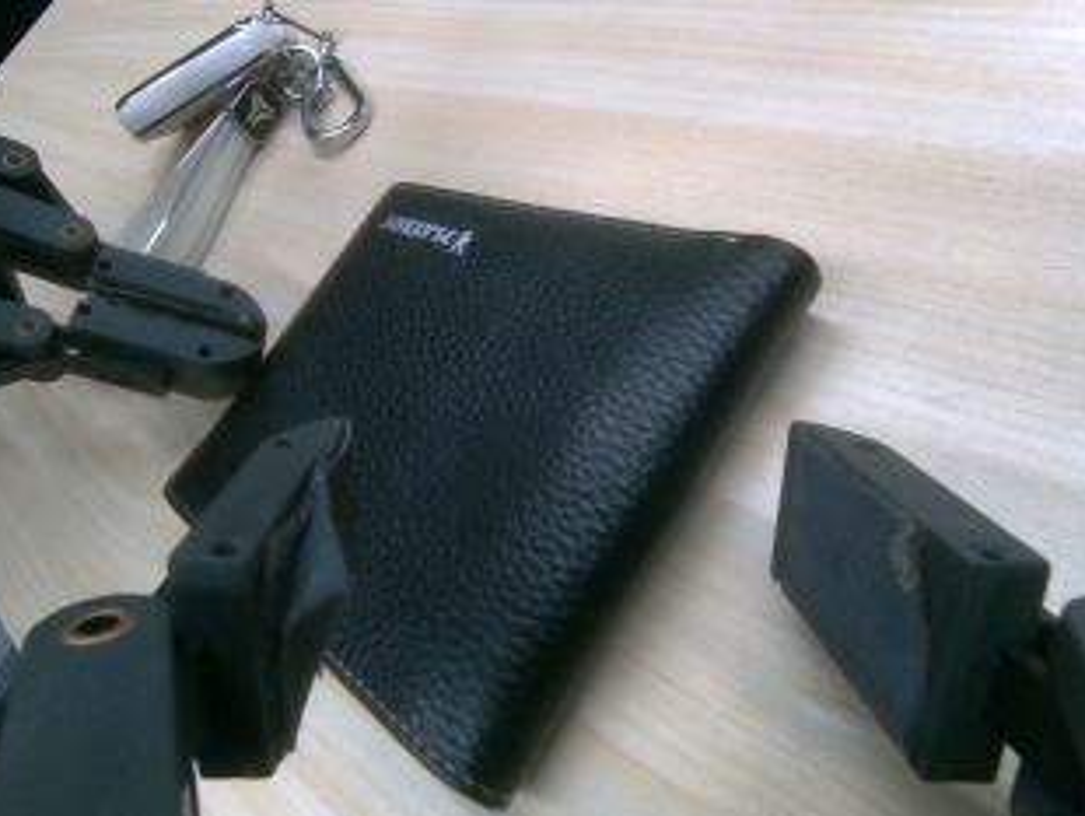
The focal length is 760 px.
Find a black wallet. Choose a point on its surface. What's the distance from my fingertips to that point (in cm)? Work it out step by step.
Where the fingertips would meet: at (555, 478), depth ≈ 11.2 cm
Black wallet: at (537, 344), depth ≈ 14.2 cm
Ahead = object depth - fingertip depth = 14.2 - 11.2 = 3.0 cm
Right of the fingertips ≈ -0.1 cm
Down from the fingertips ≈ -2.3 cm
Total distance = √(ahead² + right² + down²) = √(3.0² + (-0.1)² + (-2.3)²) = 3.8 cm
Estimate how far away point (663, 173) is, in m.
0.164
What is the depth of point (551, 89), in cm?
19.4
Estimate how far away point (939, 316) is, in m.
0.124
